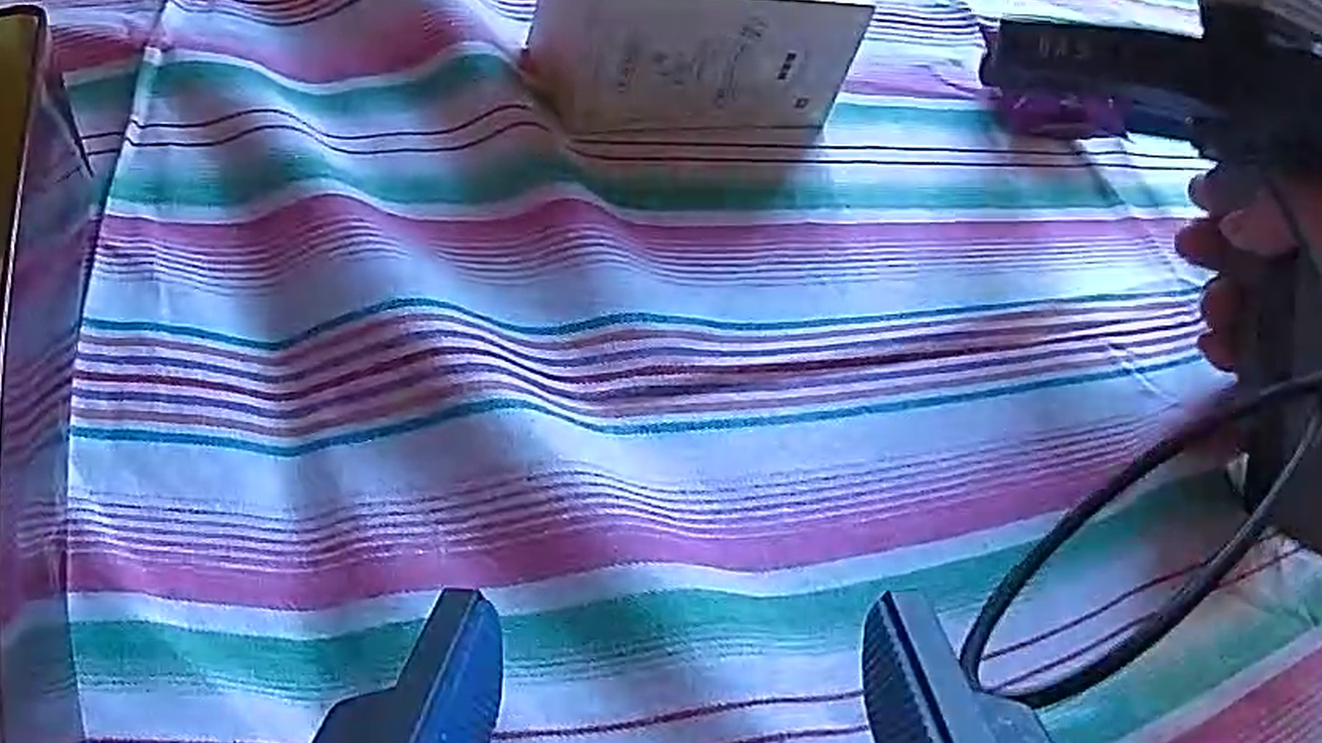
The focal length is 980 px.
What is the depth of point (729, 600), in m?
0.20
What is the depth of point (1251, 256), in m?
0.25
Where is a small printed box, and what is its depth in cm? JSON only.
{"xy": [662, 21], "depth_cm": 27.5}
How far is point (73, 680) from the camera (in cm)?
15.3
